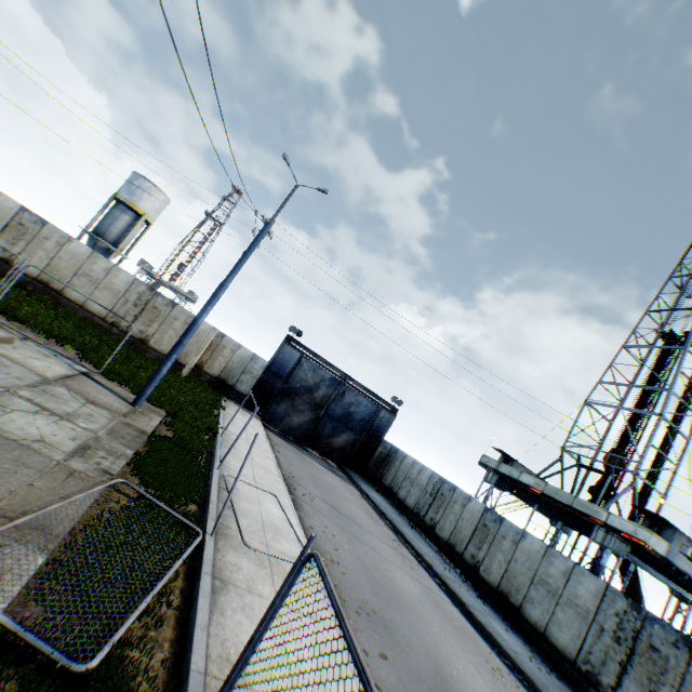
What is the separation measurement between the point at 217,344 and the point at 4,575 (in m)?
21.0

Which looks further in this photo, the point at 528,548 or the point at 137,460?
the point at 528,548

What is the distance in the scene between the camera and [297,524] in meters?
10.3

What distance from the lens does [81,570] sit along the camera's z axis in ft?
15.2

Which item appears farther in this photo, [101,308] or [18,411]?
[101,308]

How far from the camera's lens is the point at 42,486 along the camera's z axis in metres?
5.50

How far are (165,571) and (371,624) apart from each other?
502cm

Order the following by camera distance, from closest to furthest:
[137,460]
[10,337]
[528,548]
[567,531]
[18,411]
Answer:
[18,411]
[137,460]
[10,337]
[528,548]
[567,531]

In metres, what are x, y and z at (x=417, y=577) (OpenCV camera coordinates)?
(2.72, 8.76, 13.07)

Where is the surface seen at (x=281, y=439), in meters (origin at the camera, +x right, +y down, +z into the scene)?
(-4.27, 6.21, 22.97)

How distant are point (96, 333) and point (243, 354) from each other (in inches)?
360

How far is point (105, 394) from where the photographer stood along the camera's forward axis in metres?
10.9

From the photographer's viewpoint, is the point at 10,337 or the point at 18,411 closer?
the point at 18,411

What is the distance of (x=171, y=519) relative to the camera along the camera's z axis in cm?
655

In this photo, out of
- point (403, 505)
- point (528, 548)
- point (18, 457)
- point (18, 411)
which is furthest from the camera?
point (403, 505)

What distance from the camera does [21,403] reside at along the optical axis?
7.39m

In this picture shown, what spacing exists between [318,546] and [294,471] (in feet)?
22.5

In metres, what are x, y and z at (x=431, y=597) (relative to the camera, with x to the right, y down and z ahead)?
(2.99, 8.73, 12.02)

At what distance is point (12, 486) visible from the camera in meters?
5.13

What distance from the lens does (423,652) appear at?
8172mm

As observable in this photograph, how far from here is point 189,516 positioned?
7.38 metres

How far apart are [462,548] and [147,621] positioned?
1726 centimetres

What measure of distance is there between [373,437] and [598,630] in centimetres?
1754
